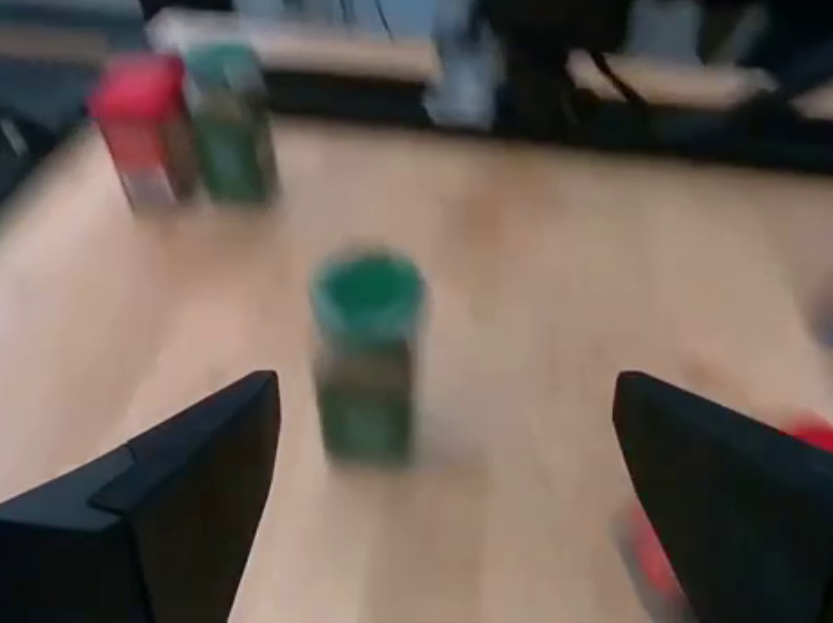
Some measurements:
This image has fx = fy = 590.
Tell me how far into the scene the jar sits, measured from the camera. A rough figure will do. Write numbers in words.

nine inches

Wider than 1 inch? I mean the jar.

yes

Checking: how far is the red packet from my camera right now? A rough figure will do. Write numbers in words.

fourteen inches

